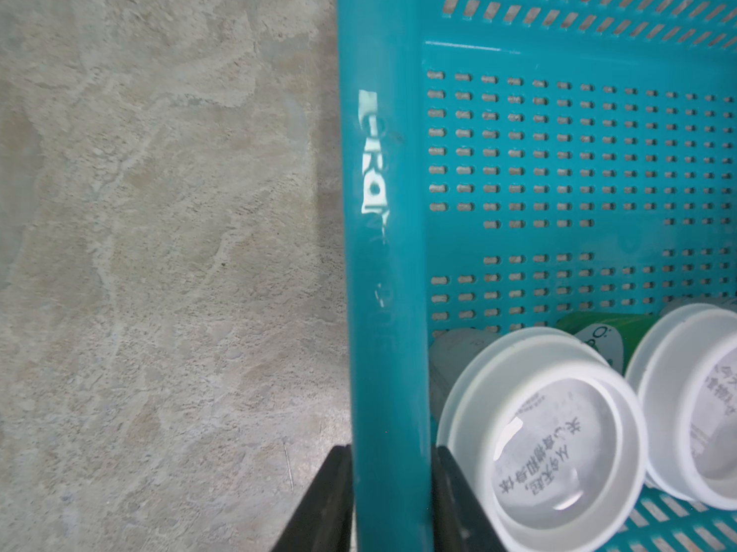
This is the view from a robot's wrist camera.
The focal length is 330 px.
The teal basket seen at column 556, row 178, relative to the gripper: left side or right side? Use a full sentence.
To bring the tool in line with the teal basket seen at column 556, row 178, nudge it right.

In this picture, how far from the camera is the teal basket seen at column 556, row 178 in millimeters? Use a full sentence.
In this image, the depth of the teal basket seen at column 556, row 178 is roughly 199 millimetres.

For the gripper to line up with the teal basket seen at column 556, row 178, what vertical move in the gripper frame is needed in millimeters? Use a full sentence.
Measured in the wrist cam image, the teal basket seen at column 556, row 178's vertical distance from the end effector's aim line is 42 millimetres up.

